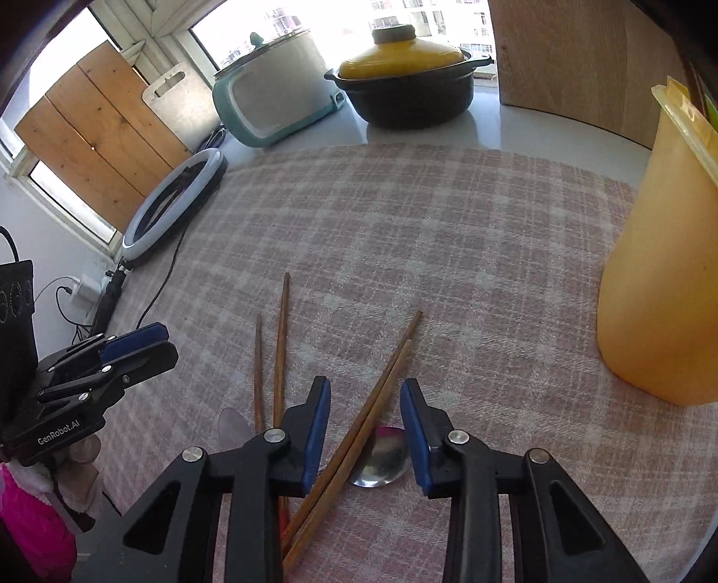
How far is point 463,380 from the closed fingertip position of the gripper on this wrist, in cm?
5.8

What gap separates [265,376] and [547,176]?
28.4 centimetres

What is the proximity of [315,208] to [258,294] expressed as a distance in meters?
0.10

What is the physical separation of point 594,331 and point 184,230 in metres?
0.45

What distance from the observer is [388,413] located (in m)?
0.15

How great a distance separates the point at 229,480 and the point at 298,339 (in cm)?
13.0

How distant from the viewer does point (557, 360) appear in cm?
12.9

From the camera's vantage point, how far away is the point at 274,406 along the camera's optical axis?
16.8cm

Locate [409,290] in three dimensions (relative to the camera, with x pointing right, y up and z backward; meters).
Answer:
(0.031, 0.014, -0.177)

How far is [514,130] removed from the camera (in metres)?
0.22

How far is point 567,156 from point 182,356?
0.43m

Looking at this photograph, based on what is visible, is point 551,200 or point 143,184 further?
point 143,184

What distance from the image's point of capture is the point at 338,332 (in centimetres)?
18.1

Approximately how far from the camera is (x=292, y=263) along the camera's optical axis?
220 mm

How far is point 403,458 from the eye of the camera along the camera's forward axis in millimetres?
131

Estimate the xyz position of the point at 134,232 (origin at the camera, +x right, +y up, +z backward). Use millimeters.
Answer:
(-432, 152, -376)

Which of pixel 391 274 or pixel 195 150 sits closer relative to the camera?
pixel 391 274

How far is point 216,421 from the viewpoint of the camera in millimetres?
183

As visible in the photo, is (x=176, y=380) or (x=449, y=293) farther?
(x=176, y=380)

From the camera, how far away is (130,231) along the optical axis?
14.70 inches

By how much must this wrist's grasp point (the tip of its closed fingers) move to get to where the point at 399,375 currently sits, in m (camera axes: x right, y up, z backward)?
(0.021, -0.001, -0.028)

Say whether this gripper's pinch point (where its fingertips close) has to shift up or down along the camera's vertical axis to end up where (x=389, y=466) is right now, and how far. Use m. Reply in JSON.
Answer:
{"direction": "down", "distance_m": 0.046}

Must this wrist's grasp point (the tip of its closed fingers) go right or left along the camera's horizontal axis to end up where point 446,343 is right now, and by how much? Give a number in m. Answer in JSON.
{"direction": "right", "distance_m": 0.049}

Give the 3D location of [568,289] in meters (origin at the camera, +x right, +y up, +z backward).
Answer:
(0.134, 0.014, -0.141)

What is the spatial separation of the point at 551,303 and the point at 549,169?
0.14 m

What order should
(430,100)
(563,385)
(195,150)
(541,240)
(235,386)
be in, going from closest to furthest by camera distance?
(563,385), (541,240), (235,386), (430,100), (195,150)

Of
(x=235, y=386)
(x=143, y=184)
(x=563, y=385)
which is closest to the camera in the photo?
(x=563, y=385)
